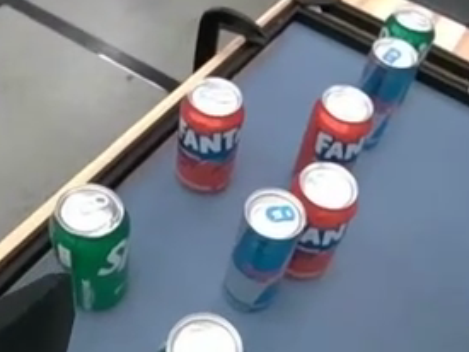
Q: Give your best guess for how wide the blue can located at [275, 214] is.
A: 49 millimetres.
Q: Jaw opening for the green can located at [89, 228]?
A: 61 millimetres.
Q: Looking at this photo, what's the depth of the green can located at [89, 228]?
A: 450 millimetres.
